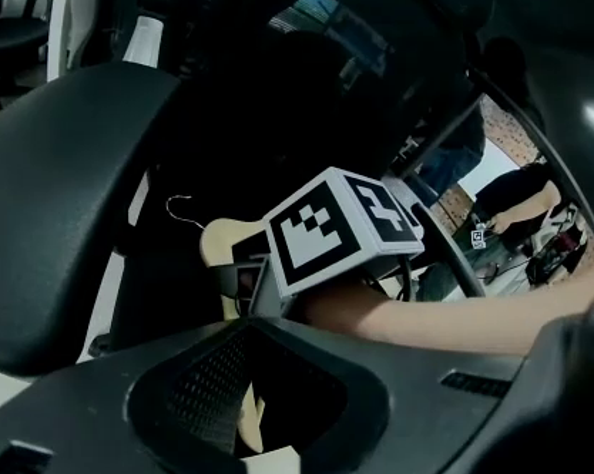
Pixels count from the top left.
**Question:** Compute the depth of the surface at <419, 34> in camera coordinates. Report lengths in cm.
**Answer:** 29.7

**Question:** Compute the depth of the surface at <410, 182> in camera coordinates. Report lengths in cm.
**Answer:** 89.6

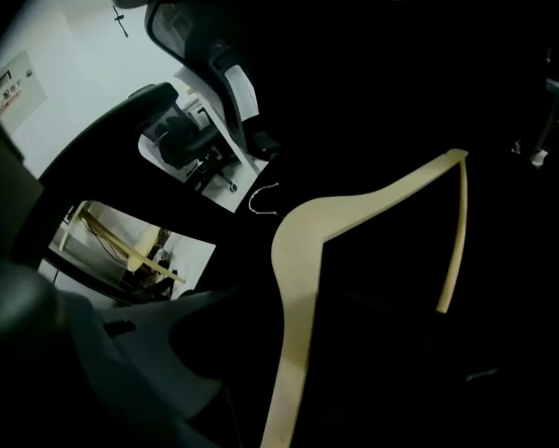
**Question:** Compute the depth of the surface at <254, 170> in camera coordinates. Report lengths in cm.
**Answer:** 95.1

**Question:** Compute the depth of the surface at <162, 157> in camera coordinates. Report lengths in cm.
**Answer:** 103.5

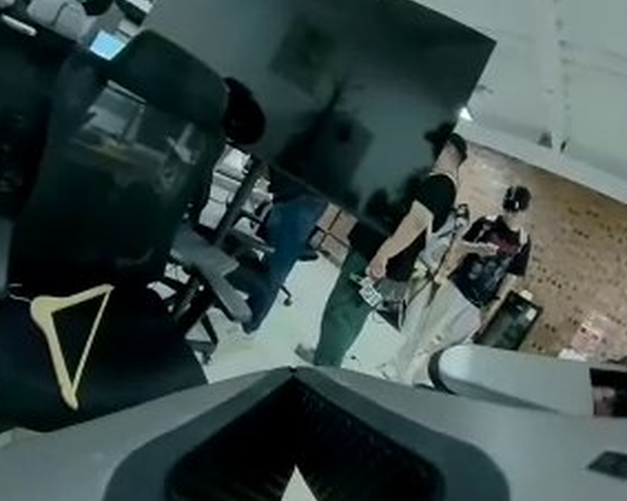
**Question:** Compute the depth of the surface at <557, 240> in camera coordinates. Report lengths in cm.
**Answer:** 336.2

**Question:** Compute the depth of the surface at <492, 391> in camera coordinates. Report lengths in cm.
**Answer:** 14.0

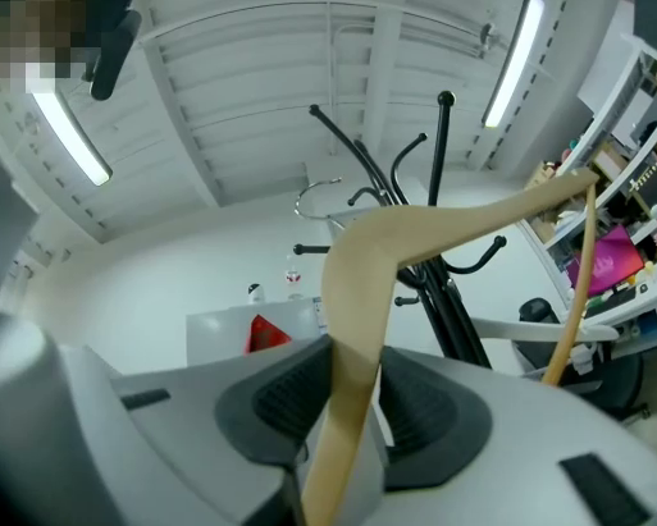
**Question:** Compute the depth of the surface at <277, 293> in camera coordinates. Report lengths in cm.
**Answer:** 127.4

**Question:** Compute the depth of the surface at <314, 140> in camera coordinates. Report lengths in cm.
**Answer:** 151.9

